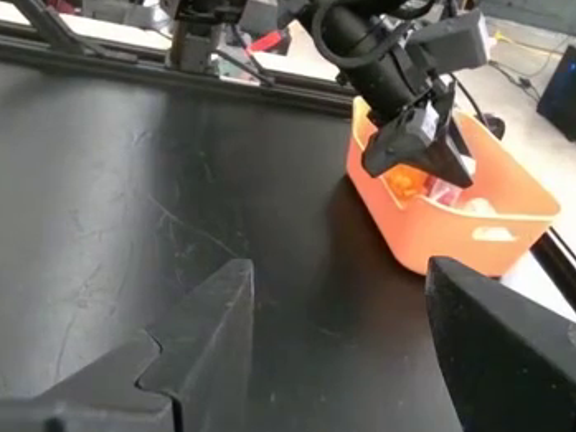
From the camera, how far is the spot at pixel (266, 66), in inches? 28.0 inches
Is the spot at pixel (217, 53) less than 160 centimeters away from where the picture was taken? Yes
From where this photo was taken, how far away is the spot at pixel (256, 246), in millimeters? 434 millimeters
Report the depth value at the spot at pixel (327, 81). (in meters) 0.715 meters
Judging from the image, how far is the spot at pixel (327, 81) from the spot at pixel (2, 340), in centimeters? 52.2 centimeters
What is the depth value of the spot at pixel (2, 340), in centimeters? 31.4 centimeters
